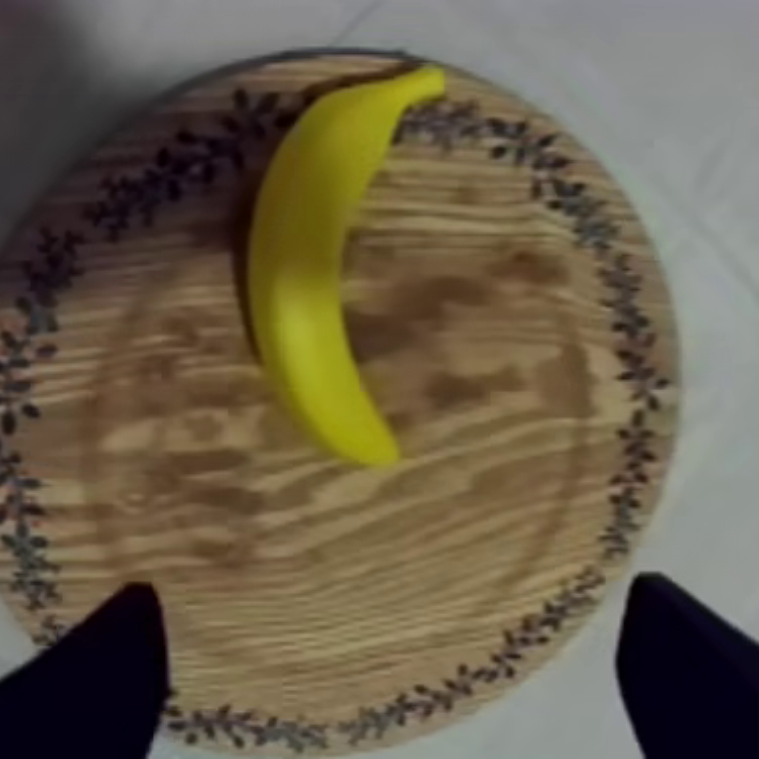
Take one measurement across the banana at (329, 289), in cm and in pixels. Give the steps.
Real size: about 13.4 cm
Edge pixels: (313, 436), (354, 82)
Size in pixels = sqrt((354 - 313)^2 + (436 - 82)^2) = 356 px
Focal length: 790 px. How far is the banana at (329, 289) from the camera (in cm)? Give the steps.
Depth = focal length * real size / size in pixels = 790 * 13.4 / 356 = 29.7 cm
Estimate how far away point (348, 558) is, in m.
0.336
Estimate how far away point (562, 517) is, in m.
0.364
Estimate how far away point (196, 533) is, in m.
0.311
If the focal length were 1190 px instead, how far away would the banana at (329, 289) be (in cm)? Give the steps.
Depth = focal length * real size / size in pixels = 1190 * 13.4 / 356 = 44.8 cm
